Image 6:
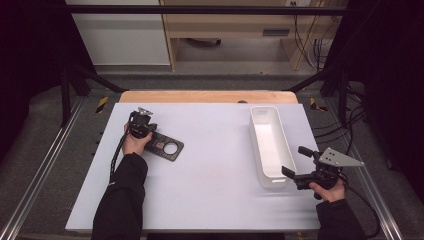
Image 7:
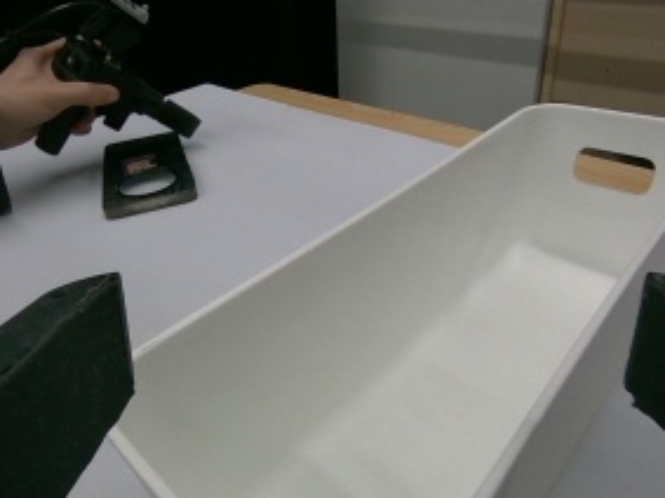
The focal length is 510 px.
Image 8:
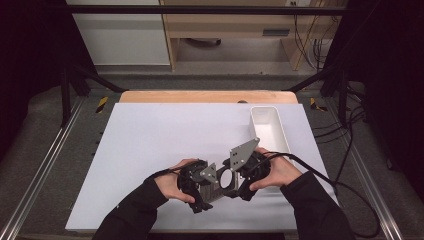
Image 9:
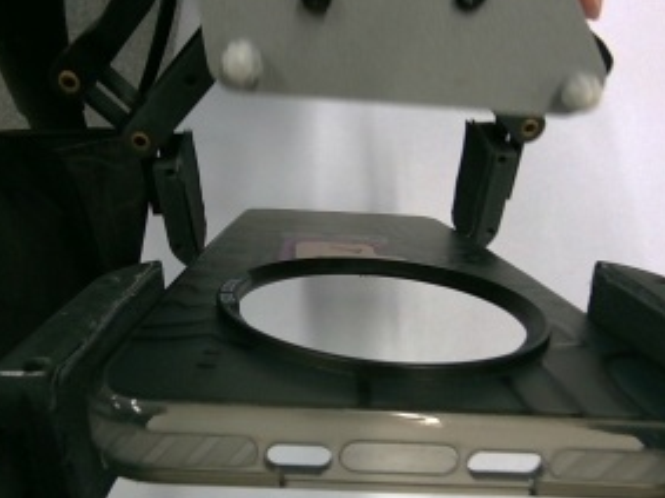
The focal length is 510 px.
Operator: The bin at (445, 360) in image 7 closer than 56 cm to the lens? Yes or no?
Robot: yes
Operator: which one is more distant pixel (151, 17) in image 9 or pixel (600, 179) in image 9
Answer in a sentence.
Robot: It would be pixel (151, 17) in image 9.
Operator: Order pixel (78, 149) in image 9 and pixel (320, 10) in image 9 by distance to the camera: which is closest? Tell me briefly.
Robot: Looks like pixel (320, 10) in image 9.
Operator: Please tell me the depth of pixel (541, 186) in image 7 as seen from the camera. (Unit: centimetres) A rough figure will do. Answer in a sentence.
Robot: Its depth is about 30 cm.
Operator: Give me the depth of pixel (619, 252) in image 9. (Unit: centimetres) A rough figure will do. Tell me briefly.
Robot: 26 cm or so.
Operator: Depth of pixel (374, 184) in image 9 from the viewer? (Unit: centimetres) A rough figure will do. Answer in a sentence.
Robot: The camera is 26 cm from pixel (374, 184) in image 9.
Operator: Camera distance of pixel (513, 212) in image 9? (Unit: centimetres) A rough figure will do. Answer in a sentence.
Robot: I'd estimate 26 cm.
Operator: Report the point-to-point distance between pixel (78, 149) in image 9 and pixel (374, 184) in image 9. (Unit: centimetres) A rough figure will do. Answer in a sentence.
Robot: I get 29 cm.
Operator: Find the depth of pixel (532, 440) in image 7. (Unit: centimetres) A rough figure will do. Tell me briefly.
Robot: Depth: 12 cm.
